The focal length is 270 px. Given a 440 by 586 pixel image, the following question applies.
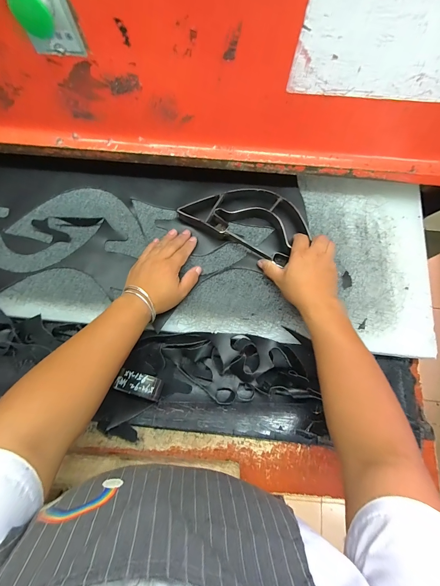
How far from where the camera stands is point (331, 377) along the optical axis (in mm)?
351

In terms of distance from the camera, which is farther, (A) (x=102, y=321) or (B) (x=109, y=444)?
(B) (x=109, y=444)

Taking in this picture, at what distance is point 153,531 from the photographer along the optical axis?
186 millimetres

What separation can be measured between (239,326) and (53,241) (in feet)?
1.16

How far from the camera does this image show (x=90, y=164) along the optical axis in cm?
50.9

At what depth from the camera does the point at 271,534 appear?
0.22 meters

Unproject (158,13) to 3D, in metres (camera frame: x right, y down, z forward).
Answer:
(-0.064, -0.292, 0.285)

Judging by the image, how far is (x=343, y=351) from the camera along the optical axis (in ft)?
1.12

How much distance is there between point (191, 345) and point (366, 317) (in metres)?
0.29

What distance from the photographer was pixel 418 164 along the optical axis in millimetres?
444

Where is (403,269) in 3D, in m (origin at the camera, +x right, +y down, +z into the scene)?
(0.320, -0.041, 0.474)

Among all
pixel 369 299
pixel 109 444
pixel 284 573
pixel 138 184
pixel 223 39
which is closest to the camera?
pixel 284 573

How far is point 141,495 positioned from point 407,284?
492mm

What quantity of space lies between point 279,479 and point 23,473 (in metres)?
0.34

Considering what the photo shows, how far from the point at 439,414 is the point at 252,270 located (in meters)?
1.61

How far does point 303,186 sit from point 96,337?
17.16 inches

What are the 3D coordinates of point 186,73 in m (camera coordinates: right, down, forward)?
(-0.041, -0.273, 0.339)

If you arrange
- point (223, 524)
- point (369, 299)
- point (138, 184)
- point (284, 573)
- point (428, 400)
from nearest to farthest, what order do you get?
point (284, 573) → point (223, 524) → point (369, 299) → point (138, 184) → point (428, 400)

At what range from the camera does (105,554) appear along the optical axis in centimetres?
17.0

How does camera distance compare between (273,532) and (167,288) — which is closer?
(273,532)

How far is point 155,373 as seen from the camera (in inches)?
17.50

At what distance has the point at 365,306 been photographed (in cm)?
46.0

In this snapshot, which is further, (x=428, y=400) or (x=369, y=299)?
(x=428, y=400)
